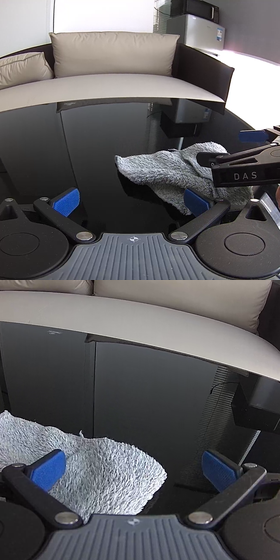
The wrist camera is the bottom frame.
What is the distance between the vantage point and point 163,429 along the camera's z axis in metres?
0.245

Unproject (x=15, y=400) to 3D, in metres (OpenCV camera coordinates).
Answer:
(-0.152, -0.021, 0.247)

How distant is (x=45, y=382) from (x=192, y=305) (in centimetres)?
92.5

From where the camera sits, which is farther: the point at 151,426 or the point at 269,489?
the point at 151,426

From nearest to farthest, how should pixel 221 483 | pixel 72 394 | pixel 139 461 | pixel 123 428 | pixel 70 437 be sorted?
pixel 221 483, pixel 139 461, pixel 70 437, pixel 123 428, pixel 72 394

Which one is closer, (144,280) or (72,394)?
(72,394)

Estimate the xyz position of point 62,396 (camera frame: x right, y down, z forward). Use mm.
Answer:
(-95, -28, 266)

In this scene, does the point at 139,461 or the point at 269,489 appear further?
the point at 139,461

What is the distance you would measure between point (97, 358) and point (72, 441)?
20.0cm

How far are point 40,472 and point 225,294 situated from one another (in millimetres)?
1107

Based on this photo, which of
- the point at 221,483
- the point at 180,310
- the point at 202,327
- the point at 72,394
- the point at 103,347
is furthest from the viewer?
the point at 180,310

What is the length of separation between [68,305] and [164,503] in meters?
0.818

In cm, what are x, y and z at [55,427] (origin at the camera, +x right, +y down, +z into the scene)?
(-8.7, 0.9, 22.3)

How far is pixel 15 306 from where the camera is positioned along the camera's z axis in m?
0.693

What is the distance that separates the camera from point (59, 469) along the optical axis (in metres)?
0.119

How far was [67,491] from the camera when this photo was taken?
0.494 feet

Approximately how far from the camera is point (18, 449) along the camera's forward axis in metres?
0.177

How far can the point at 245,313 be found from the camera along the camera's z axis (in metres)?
0.938

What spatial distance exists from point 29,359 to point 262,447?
364mm

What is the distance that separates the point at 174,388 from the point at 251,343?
616mm

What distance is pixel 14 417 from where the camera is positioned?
0.215 metres

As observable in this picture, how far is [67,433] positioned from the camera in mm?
219

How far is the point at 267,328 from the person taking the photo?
3.320 ft
